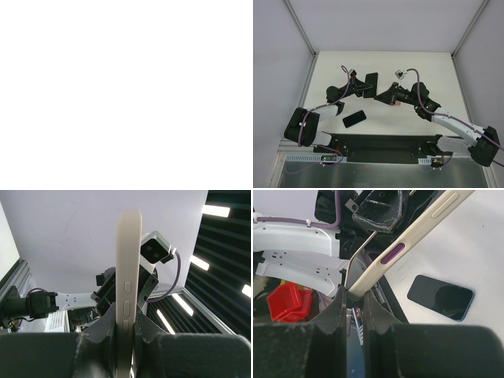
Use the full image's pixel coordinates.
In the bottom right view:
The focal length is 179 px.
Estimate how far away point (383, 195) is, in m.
0.19
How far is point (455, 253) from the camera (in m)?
0.42
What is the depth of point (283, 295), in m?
0.83
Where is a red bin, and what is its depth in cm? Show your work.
Position in the image: (289, 302)
Edges: (267, 302), (311, 302)
Size in pixels = 311 - 267 = 44 px
Actual size: about 21.1 cm
Distance = focal length * actual size / size in pixels = 179 * 21.1 / 44 = 85.8 cm
